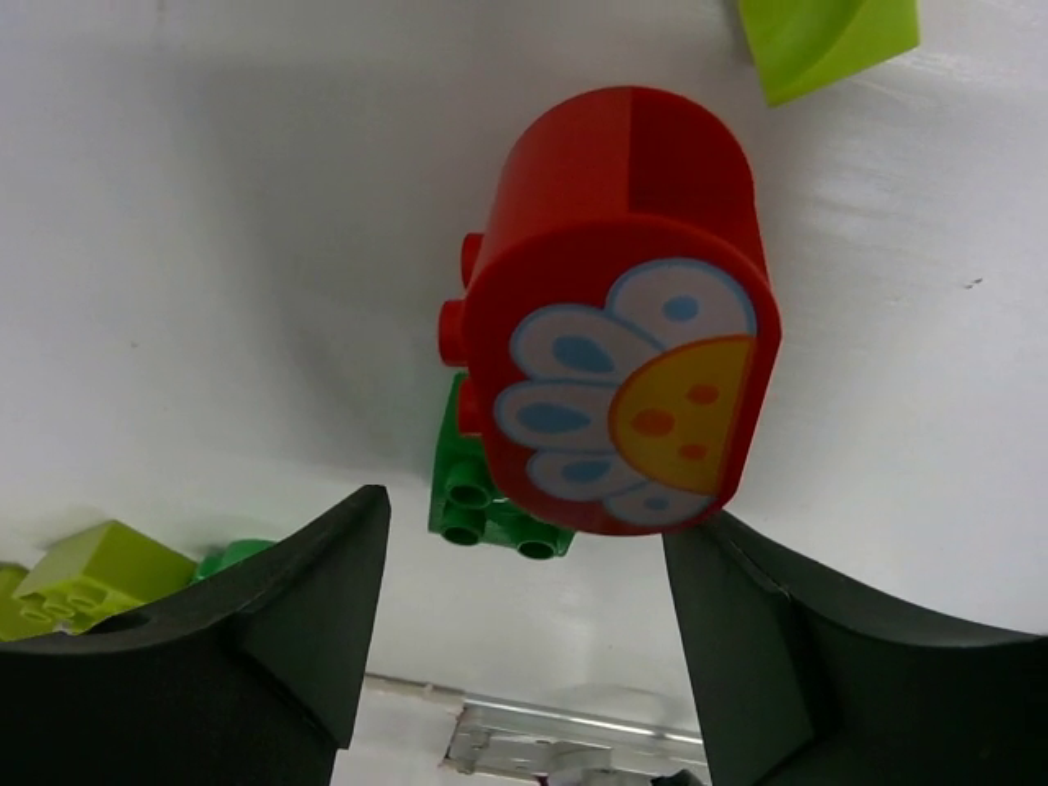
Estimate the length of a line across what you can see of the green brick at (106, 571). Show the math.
True span ≈ 5.0 cm
Endpoints: (24, 605), (164, 547)
Apparent span = √((164 - 24)² + (605 - 547)²) = 152 px
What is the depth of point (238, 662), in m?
0.071
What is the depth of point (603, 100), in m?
0.083
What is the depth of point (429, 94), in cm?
8.7
